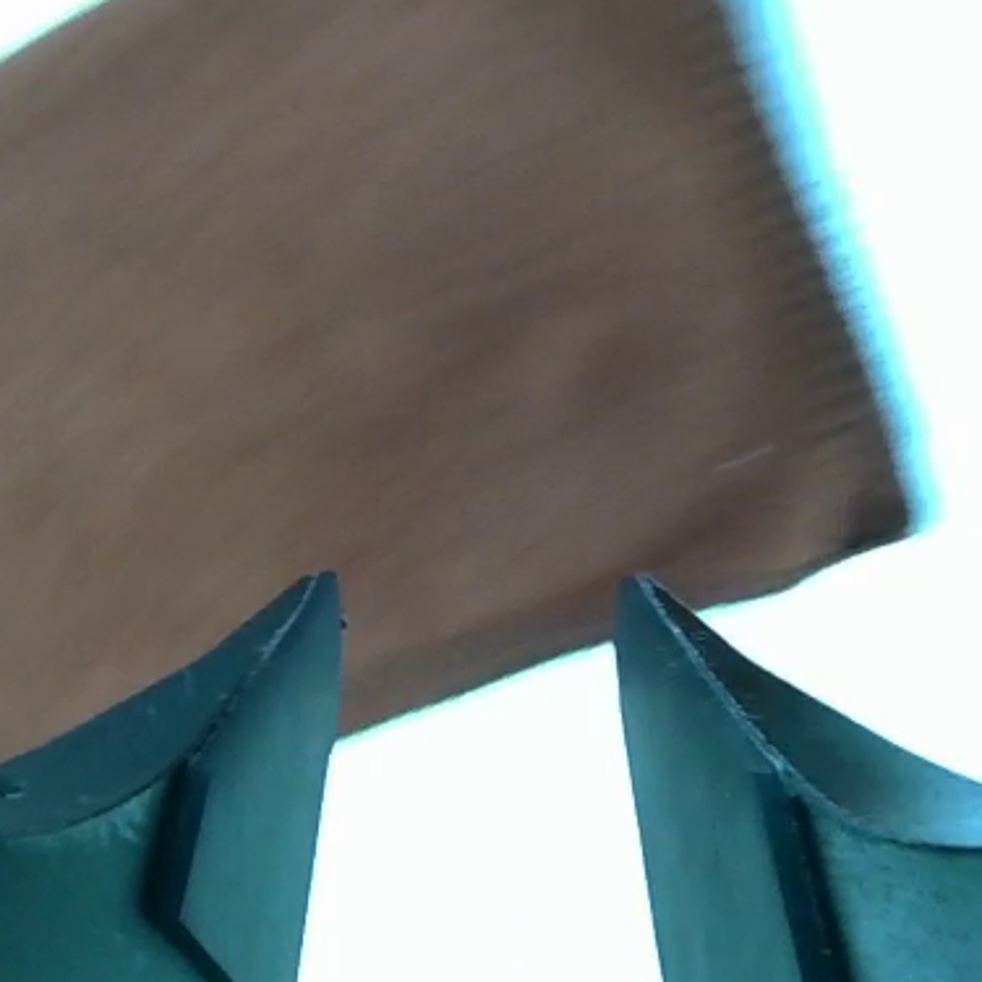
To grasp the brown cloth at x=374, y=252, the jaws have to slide left.
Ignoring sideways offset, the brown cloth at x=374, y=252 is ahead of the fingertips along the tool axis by 7 cm.
